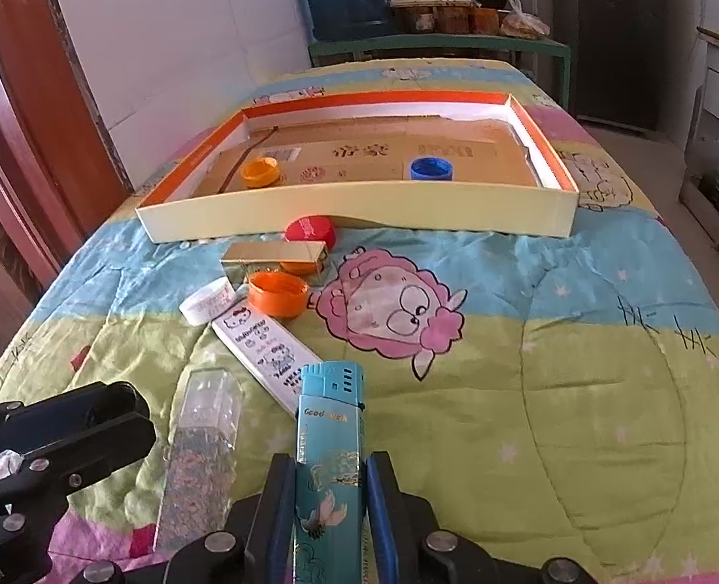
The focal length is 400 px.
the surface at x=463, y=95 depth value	38.4 cm
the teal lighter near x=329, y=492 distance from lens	10.6 cm
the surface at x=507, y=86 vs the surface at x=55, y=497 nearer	the surface at x=55, y=497
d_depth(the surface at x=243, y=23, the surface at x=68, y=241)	31.4 cm
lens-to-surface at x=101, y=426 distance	11.4 cm
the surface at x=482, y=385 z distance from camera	16.0 cm
